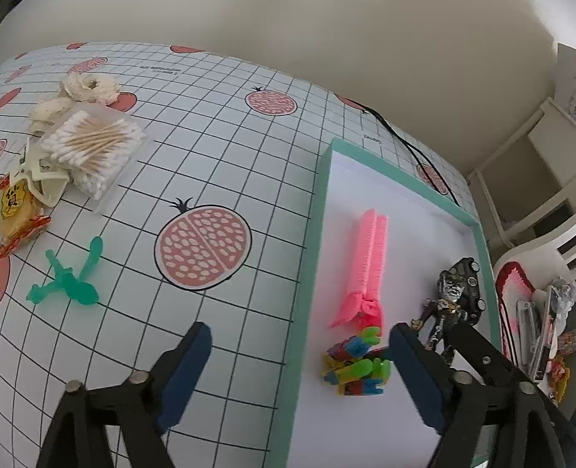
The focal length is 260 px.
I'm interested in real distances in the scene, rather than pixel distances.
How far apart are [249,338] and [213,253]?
2.40 inches

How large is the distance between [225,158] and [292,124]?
0.337 ft

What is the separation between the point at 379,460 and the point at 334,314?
0.12 m

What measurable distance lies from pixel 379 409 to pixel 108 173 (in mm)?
260

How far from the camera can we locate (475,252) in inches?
10.34

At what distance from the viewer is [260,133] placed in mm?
248

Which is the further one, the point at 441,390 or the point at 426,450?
the point at 426,450

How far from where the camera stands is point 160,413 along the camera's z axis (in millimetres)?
51

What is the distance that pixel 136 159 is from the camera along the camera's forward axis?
0.604 ft

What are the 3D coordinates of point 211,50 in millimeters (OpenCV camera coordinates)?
(-153, -369, 393)

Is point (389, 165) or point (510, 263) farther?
point (510, 263)

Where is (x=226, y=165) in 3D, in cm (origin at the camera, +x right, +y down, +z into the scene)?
(-5.3, -6.0, 21.1)

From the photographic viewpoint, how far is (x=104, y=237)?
144mm

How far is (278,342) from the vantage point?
0.492 ft

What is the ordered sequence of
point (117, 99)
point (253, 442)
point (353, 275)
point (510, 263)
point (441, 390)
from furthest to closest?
1. point (510, 263)
2. point (117, 99)
3. point (353, 275)
4. point (253, 442)
5. point (441, 390)

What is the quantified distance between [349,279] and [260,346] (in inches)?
3.11

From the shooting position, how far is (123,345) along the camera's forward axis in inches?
4.56

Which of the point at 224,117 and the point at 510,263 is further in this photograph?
the point at 510,263

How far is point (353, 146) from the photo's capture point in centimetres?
23.8

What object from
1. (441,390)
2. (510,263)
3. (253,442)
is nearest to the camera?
(441,390)

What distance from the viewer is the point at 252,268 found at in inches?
6.72

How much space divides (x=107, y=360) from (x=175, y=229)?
99 mm

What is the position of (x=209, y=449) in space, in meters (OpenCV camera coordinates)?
(-0.047, 0.121, 0.100)
